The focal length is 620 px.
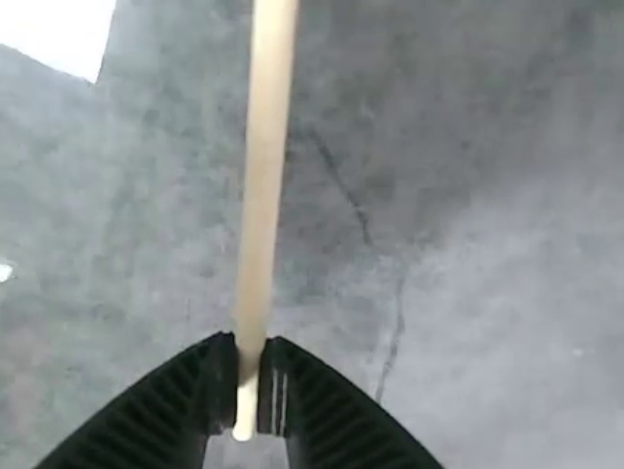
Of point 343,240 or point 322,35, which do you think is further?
point 343,240

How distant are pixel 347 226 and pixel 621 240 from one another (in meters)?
0.061

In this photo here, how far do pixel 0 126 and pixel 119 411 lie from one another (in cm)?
5.4

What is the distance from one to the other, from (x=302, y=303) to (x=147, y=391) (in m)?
0.047

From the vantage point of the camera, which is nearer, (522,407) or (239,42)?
(239,42)

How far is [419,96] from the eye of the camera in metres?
0.112

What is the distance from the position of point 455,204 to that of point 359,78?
36 millimetres

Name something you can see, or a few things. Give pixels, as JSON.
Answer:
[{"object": "single chopstick", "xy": [269, 129]}]

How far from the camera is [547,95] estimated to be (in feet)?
0.374

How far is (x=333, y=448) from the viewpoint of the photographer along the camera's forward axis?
3.85 inches

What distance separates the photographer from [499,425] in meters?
0.183

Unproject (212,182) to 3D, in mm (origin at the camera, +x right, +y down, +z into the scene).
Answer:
(-19, -10, 121)

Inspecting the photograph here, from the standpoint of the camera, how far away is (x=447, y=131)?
0.117 metres

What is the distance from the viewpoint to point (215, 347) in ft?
0.401

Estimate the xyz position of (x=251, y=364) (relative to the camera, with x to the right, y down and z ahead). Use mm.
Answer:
(-13, 27, 130)

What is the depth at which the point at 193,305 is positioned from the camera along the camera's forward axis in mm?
143

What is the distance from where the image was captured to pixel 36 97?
0.350 ft

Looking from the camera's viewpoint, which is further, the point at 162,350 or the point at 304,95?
the point at 162,350
